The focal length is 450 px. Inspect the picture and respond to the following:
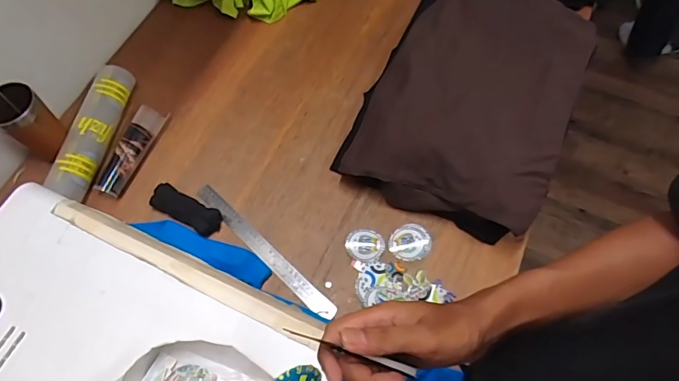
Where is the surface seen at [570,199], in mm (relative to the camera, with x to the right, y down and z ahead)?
(860, 35, 1670)

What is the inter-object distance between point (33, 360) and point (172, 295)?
170mm

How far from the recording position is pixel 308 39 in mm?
949

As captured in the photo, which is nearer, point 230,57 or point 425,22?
point 425,22

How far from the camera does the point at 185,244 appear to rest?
0.74 meters

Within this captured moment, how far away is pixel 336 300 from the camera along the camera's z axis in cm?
72.4

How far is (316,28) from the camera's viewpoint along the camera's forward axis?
957 millimetres

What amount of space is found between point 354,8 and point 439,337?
82.5cm

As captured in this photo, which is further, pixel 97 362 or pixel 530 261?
pixel 530 261

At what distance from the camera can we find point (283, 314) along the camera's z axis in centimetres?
55.9

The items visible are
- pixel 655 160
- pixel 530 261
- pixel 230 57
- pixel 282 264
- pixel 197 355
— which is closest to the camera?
pixel 197 355

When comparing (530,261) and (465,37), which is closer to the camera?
(465,37)

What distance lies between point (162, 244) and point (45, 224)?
0.16 metres

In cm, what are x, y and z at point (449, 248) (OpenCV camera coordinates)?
(18.7, 9.8, 76.2)

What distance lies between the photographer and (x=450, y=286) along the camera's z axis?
0.74 metres

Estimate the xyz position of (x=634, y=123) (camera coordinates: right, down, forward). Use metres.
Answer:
(1.163, -0.263, 1.769)

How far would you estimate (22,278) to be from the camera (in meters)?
0.57

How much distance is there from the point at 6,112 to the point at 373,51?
662 mm

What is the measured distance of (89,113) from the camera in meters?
0.83

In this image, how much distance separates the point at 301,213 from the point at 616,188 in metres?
1.44

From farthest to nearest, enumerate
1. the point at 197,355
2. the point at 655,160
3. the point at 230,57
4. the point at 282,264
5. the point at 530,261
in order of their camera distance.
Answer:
the point at 655,160
the point at 530,261
the point at 230,57
the point at 282,264
the point at 197,355

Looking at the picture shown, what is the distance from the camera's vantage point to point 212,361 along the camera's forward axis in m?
0.52

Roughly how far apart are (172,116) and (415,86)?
46.3 cm
